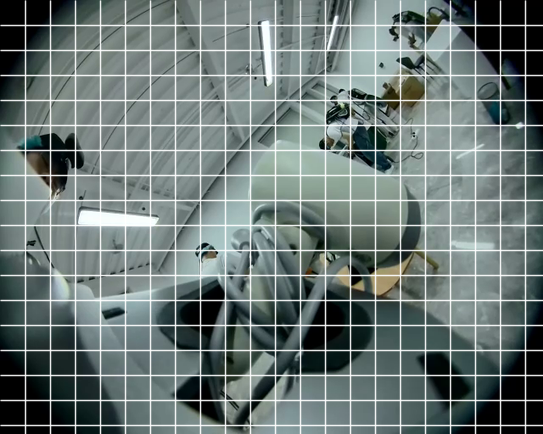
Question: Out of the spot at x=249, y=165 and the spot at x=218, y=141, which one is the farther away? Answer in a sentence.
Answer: The spot at x=249, y=165 is farther.

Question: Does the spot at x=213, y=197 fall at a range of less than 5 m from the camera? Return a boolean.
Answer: True

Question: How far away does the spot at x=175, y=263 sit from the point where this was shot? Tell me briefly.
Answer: Approximately 2.45 m.

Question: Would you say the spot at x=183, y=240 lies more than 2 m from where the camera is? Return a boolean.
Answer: True

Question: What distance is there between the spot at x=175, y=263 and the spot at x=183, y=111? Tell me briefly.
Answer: ~2.87 m

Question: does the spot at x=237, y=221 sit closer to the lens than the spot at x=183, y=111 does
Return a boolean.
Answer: False

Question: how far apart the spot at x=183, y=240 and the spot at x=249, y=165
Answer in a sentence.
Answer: It comes to 2.11 m.

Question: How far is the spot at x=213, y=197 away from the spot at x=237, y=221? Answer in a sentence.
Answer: I'd say 0.71 m.

